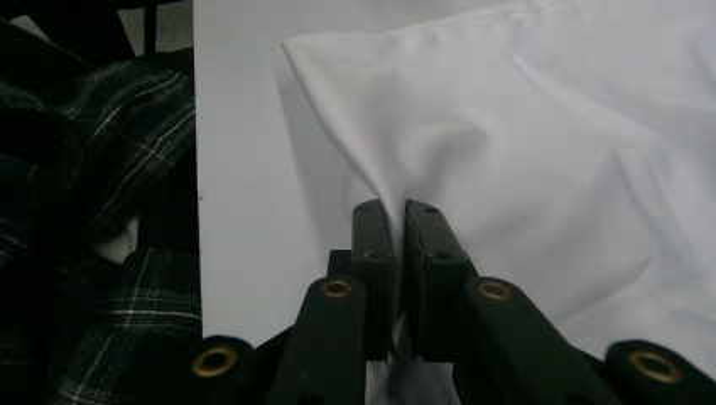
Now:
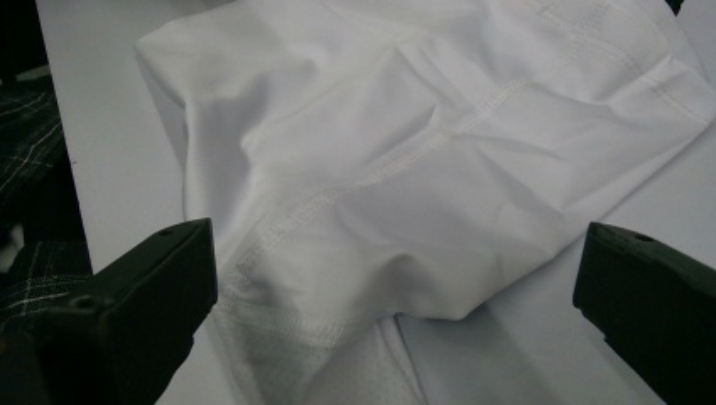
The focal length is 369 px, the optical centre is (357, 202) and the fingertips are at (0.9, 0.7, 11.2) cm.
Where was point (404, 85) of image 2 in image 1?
[616, 210]
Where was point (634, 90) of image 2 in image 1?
out of view
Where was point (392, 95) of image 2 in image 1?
[599, 222]
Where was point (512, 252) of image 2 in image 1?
out of view
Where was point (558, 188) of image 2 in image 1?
out of view
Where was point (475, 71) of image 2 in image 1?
[713, 215]
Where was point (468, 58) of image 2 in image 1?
[711, 193]
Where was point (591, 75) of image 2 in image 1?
out of view
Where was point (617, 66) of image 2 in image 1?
out of view
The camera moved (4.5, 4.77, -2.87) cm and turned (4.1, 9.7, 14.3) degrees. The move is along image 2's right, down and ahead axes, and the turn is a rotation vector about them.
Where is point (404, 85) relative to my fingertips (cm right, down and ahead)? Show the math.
Match in image 1: (616, 210)
Lens distortion: small
Without the rotation = (616, 210) rotated by (-4.1, -9.7, -14.3) degrees = (530, 183)
Disparity in x = 530 - 404 = 126 px
Pixels from centre = 530 - 357 = 173 px
Depth = (focal length * move right - pixels from centre * move ahead) / disparity = (369 * 4.5 - 173 * (-2.87)) / 126 = (1660.5 - (-496.51)) / 126 = 2157.01 / 126 = 17.1 cm
Right of the camera = (x - centre x) * depth / focal length = (404 - 357) * 17.1 / 369 = 2.2 cm
Down from the camera = (y - centre y) * depth / focal length = (85 - 202) * 17.1 / 369 = -5.4 cm
Offset = (right, down, depth) - fingertips = (2.2, -5.4, 17.1) - (0.9, 0.7, 11.2) = (1.3, -6.1, 5.9) cm
Would closing now pinch that exact spot? no
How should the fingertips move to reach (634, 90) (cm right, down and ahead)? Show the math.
Match in image 1: out of view, so can't triangulate
Depth ~ 15.1 cm
Right of the camera ~ 11.5 cm
Down from the camera ~ -4.6 cm
Offset = (right, down, depth) - fingertips = (11.5, -4.6, 15.1) - (0.9, 0.7, 11.2) = (10.6, -5.3, 3.9) cm
Would closing now pinch that exact spot? no
